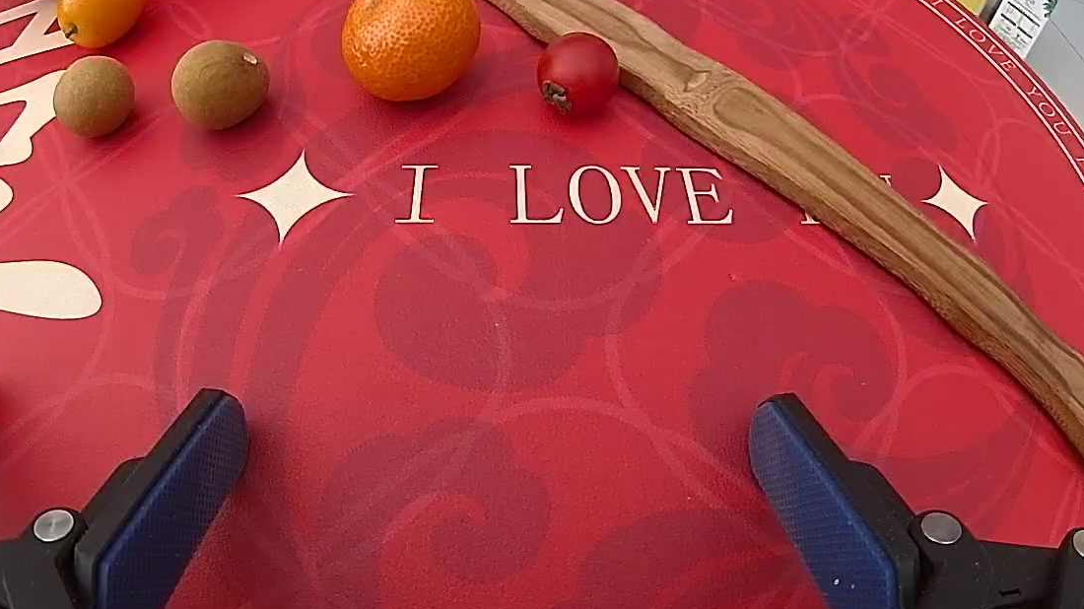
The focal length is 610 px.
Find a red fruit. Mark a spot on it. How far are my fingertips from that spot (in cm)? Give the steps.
Where the fingertips would meet: pixel (501, 390), depth ~ 12.9 cm
Red fruit: pixel (575, 71), depth ~ 14.9 cm
Forward = object depth - fingertip depth = 14.9 - 12.9 = 2.0 cm
Right of the fingertips ~ 1.9 cm
Down from the fingertips ~ -7.5 cm
Straight-line distance = sqrt(forward**2 + right**2 + down**2) = sqrt(2.0**2 + 1.9**2 + (-7.5)**2) = 8.0 cm
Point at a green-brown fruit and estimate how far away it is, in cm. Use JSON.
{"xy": [220, 80], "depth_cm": 14.3}
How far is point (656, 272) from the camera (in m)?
0.133
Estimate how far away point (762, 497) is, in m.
0.102
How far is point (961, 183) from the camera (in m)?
0.151
